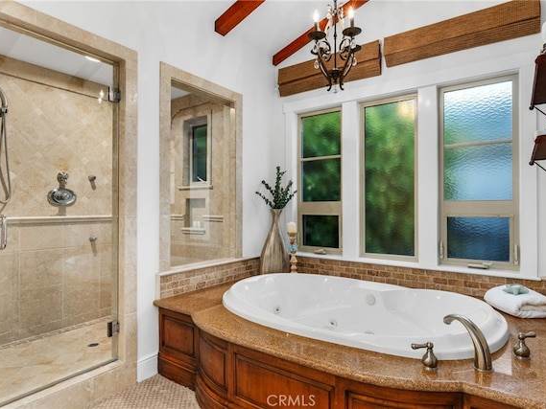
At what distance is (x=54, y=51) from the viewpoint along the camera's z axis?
7.16ft

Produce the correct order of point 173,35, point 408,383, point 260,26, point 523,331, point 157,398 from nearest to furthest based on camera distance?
point 408,383, point 523,331, point 157,398, point 173,35, point 260,26

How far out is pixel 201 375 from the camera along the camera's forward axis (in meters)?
2.18

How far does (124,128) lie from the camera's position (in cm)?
240

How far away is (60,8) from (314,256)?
2.74 metres

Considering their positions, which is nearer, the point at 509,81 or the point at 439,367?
the point at 439,367

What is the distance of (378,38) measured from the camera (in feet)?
9.94

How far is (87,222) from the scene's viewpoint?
2537 millimetres

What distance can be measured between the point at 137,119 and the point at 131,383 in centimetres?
188

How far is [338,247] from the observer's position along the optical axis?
11.1 feet

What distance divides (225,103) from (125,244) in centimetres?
164

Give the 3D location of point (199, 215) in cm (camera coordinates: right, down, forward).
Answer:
(-66, 9, 304)

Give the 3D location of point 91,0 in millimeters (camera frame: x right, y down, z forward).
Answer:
(-1142, -1289, 2171)

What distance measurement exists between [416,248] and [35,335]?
2.92 metres

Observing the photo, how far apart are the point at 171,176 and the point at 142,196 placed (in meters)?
0.32

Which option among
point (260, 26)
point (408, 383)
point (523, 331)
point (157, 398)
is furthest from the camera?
point (260, 26)

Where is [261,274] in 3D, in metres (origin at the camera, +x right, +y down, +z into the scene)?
(-0.11, 0.68, 3.30)

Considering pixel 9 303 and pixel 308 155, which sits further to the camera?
pixel 308 155

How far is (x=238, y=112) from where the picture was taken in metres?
3.32

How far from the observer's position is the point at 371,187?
3.16 metres

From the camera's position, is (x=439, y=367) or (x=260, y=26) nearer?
(x=439, y=367)

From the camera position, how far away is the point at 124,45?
94.0 inches

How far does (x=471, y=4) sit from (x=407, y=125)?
100 cm
